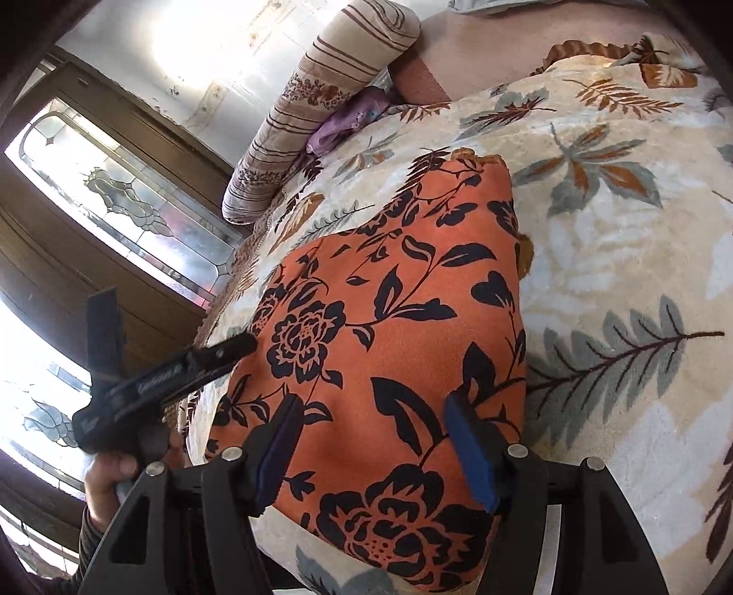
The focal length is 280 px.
Prompt: How far is the surface at [462, 284] from where the picture was taken?
Response: Approx. 0.139 m

Prompt: Is it the case that the surface at [319, 470] is closer to the camera than the surface at [528, 182]? (Y/N)
Response: Y

Prompt: Work out how far the surface at [469, 125] is from the camera's viewpoint.
Response: Approx. 0.317 m

Prompt: Need depth of the surface at [314, 354] from the camera.
Response: Approx. 0.188 m

Prompt: How far is the surface at [517, 130] from me, looking through this camera?
Response: Approx. 0.241 m

